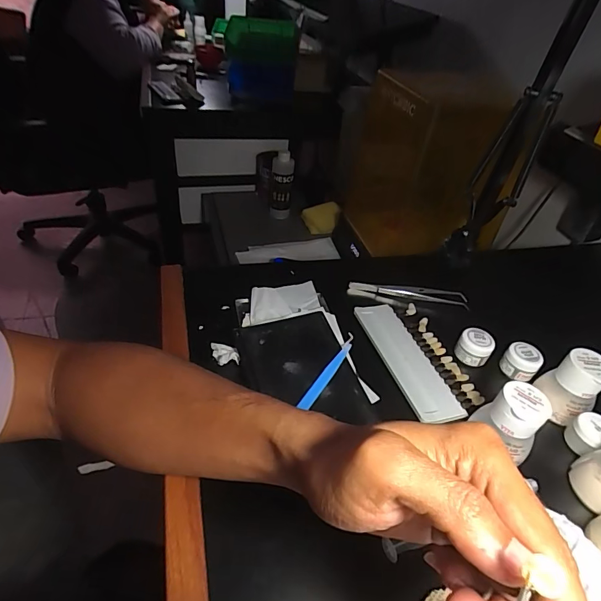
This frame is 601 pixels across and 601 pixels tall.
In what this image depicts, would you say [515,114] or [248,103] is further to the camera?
[248,103]

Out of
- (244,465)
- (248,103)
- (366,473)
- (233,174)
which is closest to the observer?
(366,473)

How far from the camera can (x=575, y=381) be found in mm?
357

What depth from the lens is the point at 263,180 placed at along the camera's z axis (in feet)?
3.392

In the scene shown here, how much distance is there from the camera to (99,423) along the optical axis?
0.901 ft

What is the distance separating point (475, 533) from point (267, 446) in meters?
0.115

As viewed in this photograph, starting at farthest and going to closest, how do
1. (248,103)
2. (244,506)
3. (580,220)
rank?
1. (248,103)
2. (580,220)
3. (244,506)

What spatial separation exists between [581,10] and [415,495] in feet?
1.335

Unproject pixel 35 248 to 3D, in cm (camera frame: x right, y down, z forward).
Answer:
(-122.7, -24.0, 186.8)

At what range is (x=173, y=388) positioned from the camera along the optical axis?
26.5 centimetres

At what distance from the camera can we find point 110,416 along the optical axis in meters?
0.271

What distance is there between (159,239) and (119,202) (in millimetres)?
232

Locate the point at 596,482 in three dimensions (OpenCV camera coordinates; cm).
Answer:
(23.0, 14.1, 31.5)

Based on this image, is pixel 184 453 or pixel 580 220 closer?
pixel 184 453

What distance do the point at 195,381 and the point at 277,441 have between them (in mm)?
78

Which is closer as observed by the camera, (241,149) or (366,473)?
(366,473)

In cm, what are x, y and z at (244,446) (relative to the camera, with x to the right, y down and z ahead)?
(-3.2, 8.3, 23.2)

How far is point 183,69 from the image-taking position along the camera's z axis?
116.7 centimetres

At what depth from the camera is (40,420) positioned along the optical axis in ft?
0.989

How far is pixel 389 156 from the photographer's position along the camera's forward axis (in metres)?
1.058

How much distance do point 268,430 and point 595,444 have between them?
0.960 ft

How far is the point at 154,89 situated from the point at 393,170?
2.137 feet

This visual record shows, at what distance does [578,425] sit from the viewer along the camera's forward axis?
1.158 feet
